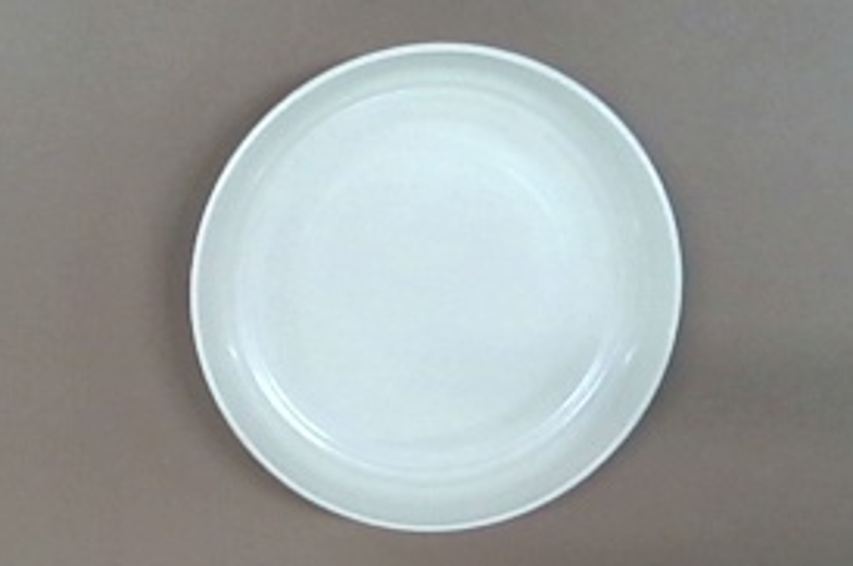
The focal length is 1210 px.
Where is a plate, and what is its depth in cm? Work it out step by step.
Position in the image: (434, 275)
Endpoints: (191, 287), (680, 287)
Size in the image = 680 − 191 = 489 px
Real size ≈ 19.7 cm
Distance from the camera = focal length × real size / size in the image = 1210 × 19.7 / 489 = 48.7 cm
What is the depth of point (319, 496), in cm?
51.2
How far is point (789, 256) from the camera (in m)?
0.51
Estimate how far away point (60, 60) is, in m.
0.48
